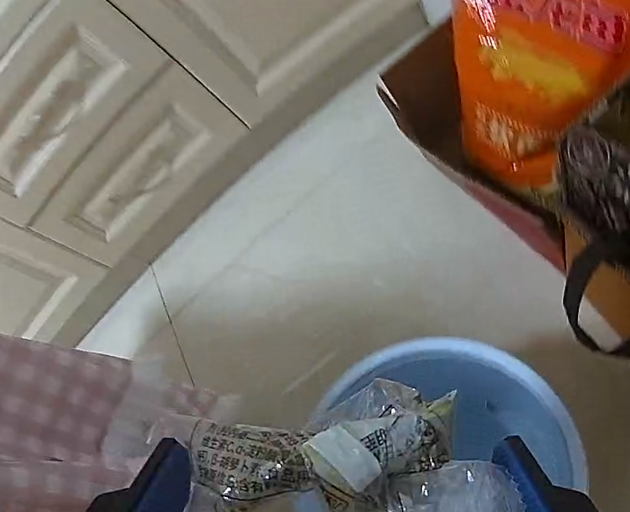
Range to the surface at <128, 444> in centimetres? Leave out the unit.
34.9
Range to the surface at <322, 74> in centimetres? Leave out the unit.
87.4
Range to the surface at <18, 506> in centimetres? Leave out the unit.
21.4
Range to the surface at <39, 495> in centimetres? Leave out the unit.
22.8
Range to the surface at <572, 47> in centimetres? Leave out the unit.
40.4
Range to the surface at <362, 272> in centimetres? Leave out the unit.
75.7
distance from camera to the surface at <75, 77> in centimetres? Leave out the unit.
65.5
